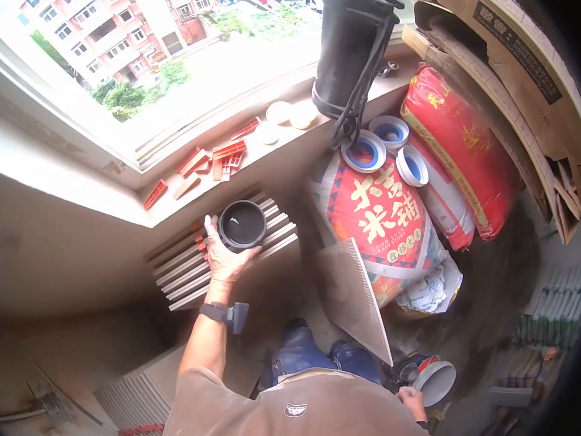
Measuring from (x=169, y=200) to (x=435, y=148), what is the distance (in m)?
0.720

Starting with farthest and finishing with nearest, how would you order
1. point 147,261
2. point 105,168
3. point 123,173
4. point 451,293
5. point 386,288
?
point 451,293
point 386,288
point 147,261
point 123,173
point 105,168

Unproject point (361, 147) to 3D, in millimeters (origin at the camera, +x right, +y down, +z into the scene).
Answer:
(215, -205, 616)

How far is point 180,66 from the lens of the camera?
592.9 centimetres

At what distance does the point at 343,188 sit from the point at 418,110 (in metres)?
0.328

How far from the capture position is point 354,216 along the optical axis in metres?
0.592

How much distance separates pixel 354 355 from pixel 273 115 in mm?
866

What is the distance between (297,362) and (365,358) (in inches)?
13.99

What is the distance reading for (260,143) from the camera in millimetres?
469

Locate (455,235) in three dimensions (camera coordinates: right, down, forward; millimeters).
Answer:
(581, 61, 626)

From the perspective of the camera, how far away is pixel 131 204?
1.254 feet

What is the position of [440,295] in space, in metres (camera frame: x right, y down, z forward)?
(0.616, 0.310, 0.715)

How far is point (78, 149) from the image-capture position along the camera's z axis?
235 mm

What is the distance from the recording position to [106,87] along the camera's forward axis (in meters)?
5.880

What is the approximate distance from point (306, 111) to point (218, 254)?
0.378 metres

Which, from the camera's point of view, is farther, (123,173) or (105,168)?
(123,173)

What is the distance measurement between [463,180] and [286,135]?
1.682ft

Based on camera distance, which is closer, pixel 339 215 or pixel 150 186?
pixel 150 186

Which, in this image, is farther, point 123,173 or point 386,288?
point 386,288

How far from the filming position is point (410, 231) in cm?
59.0

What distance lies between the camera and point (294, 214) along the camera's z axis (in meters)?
0.907

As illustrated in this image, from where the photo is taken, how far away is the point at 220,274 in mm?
442

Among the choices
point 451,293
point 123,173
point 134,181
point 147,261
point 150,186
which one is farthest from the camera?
point 451,293
